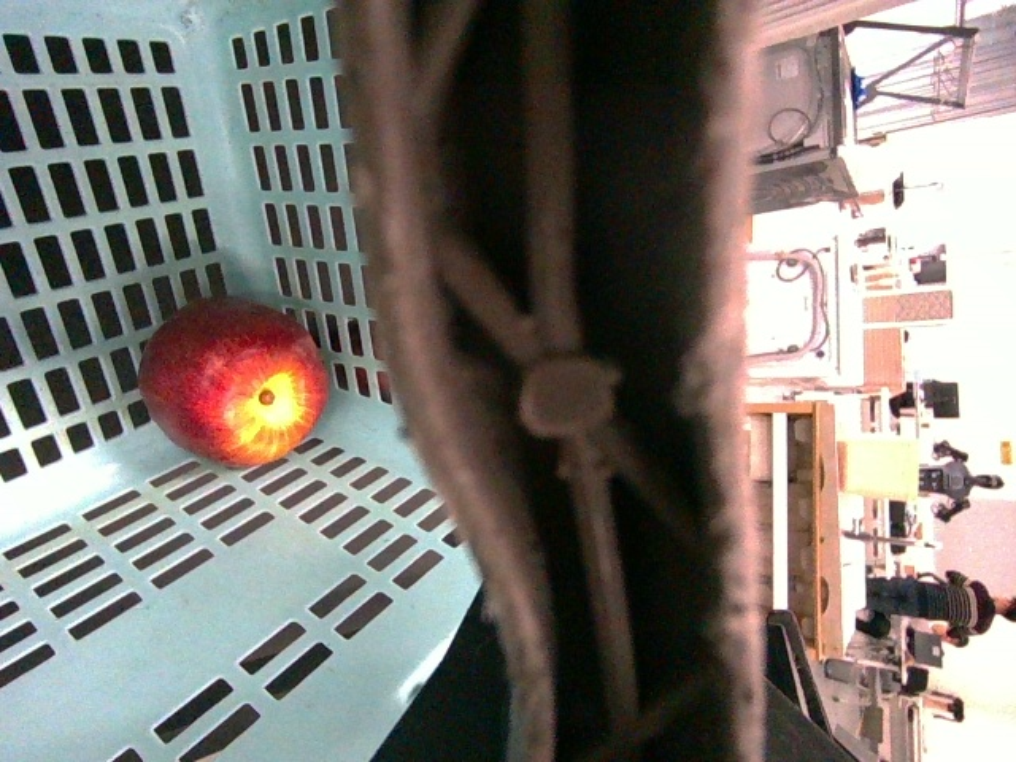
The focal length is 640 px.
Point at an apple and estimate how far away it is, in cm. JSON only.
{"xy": [234, 383], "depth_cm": 26.6}
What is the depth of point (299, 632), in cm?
22.6
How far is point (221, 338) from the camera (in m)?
0.269
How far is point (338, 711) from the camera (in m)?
0.058
